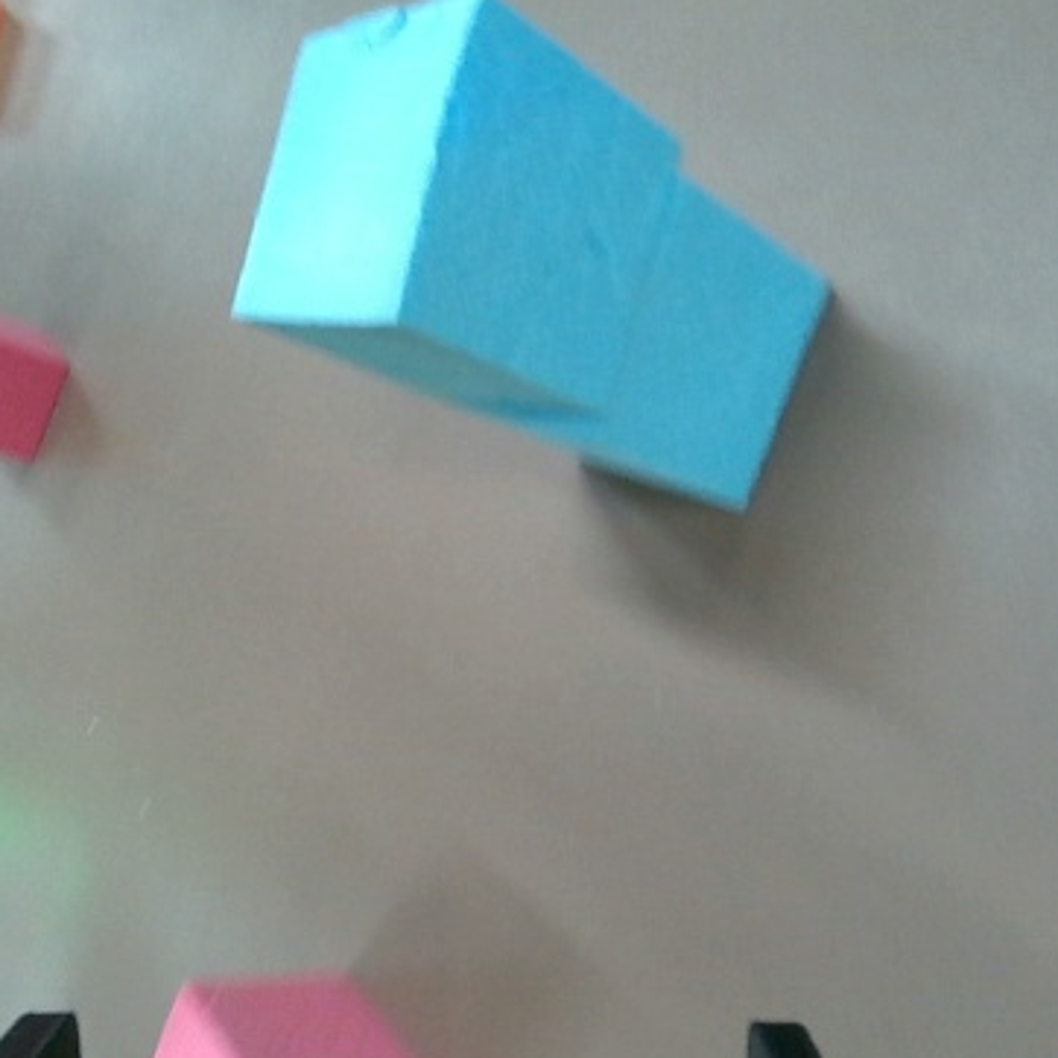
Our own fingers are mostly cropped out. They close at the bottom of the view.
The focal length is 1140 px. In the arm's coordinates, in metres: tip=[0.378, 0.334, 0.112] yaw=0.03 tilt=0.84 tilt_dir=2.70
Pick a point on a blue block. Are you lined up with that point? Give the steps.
Blue block: pixel (463, 211)
Going straight down, the gripper lands at: (830, 988)
Offset right in the picture ≈ 0.003 m
Offset up in the picture ≈ 0.138 m
Picture right, in the arm's axes = (cos(yaw), sin(yaw)) = (cos(0.03), sin(0.03)) = (1.000, 0.030)
Picture up, in the arm's axes = (-sin(yaw), cos(yaw)) = (-0.030, 1.000)
Move = offset right · picture right + offset up · picture up = 0.003 · (1.000, 0.030) + 0.138 · (-0.030, 1.000) = (-0.001, 0.138) m
Target = tip + move = (0.378, 0.334) + (-0.001, 0.138) = (0.377, 0.472) m
Distance to move = √((-0.001)² + 0.138²) = 0.138 m
Lined up (within 0.02 m)? 0.138 ≥ 0.02, so no
